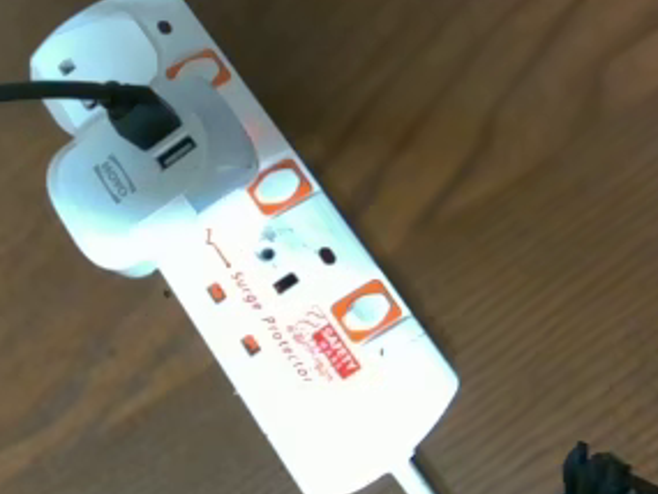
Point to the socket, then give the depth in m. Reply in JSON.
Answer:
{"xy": [347, 363], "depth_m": 0.260}

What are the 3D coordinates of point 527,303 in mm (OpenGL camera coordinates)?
(68, -21, -289)

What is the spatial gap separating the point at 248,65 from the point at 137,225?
0.102 meters

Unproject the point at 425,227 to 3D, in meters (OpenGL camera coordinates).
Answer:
(0.034, 0.007, -0.295)

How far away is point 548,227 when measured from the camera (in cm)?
29.4

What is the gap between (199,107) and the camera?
0.799 feet

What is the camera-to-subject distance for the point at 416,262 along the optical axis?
29.3 centimetres

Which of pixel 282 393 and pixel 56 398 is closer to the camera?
pixel 282 393

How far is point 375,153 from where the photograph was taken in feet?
0.987

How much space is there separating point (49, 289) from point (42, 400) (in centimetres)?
4.6

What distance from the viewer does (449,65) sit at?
30.7 centimetres

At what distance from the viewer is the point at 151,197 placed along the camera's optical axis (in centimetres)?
23.7

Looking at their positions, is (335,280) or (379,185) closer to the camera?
(335,280)

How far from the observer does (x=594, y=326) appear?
28.7 centimetres

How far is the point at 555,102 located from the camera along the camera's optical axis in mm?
303

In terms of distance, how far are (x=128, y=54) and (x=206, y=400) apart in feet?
0.445

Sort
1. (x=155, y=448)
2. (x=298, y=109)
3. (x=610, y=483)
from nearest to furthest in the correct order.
(x=610, y=483)
(x=155, y=448)
(x=298, y=109)

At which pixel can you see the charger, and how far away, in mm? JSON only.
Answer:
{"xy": [146, 116], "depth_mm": 230}

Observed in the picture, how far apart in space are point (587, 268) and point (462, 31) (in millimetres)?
101
